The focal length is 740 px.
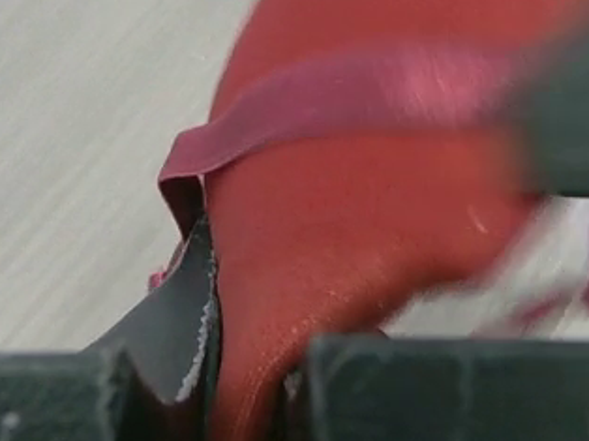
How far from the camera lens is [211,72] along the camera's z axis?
484 mm

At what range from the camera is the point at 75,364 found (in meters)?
0.034

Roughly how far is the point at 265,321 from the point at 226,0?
0.458 meters

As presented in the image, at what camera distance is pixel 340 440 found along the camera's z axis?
34 mm

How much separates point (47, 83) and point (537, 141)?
1.573 feet

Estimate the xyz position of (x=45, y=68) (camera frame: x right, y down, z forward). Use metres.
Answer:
(-0.179, -0.109, 0.514)

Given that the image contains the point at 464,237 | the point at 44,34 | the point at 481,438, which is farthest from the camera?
the point at 44,34

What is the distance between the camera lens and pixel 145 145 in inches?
18.43

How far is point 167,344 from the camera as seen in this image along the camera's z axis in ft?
0.275

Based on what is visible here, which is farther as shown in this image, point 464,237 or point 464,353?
point 464,237

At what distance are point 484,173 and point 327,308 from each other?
0.025m

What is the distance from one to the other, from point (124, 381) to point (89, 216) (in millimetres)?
435

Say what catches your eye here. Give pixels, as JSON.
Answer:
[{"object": "cup", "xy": [415, 102]}]

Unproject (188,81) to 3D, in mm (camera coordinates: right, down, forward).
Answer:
(-71, -93, 485)

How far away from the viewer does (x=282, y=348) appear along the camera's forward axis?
0.263 feet

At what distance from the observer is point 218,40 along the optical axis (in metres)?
0.496

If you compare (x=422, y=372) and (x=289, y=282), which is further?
(x=289, y=282)

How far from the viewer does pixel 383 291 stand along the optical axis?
8.8cm
